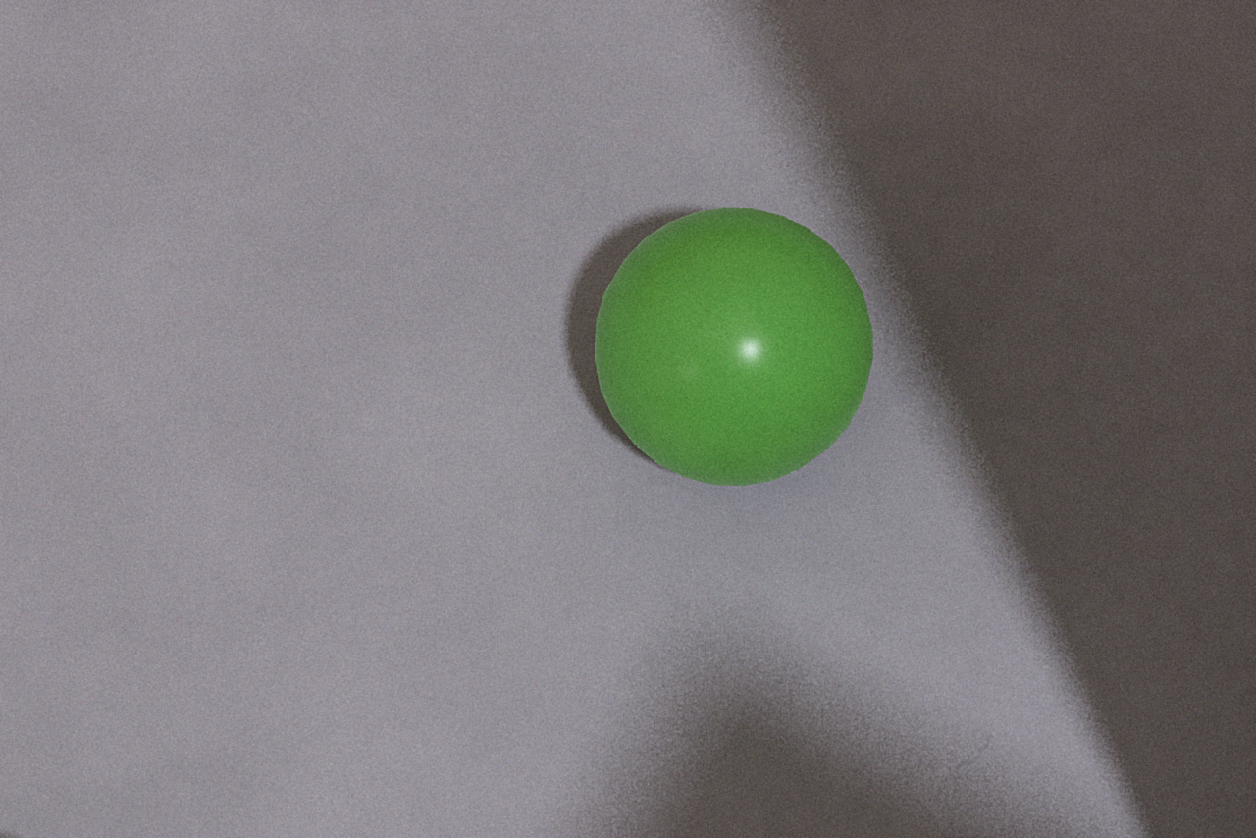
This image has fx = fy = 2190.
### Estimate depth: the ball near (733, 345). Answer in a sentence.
In this image, the depth of the ball near (733, 345) is roughly 11.6 inches.

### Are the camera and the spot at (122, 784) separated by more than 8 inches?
Yes.

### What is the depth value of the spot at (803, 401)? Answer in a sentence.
The z-distance from the camera to the spot at (803, 401) is 11.7 inches.

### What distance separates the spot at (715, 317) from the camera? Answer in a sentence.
Looking through the camera, the spot at (715, 317) is about 11.6 inches away.

